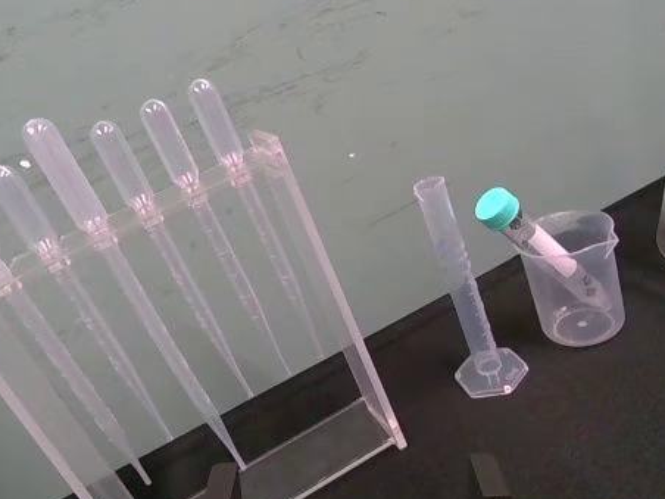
- For my depth test, please say which of pixel x=97, y=273 and pixel x=406, y=351 is the farther object.
- Pixel x=97, y=273.
- From pixel x=661, y=351, how far is pixel x=97, y=273, in inches? No need to be exact.
- 19 inches.
- How far would I have to move to get from pixel x=655, y=361 to pixel x=406, y=351 in a straight line, in inches? No need to be exact.
- 6 inches.
- Estimate the true distance between pixel x=586, y=152 and pixel x=623, y=320. Answer in inches. No need to be exact.
- 18 inches.
- Does pixel x=161, y=462 sit beyond the 20 inches mark from the camera? Answer yes or no.
- No.
- What depth would a depth sensor at the camera report for pixel x=661, y=351, in inches? No need to be exact.
- 12 inches.
- How far does the camera sit from pixel x=655, y=361, in inches? No need to be exact.
- 12 inches.
- Is pixel x=586, y=152 or pixel x=623, y=320 the nearer one?
- Pixel x=623, y=320.
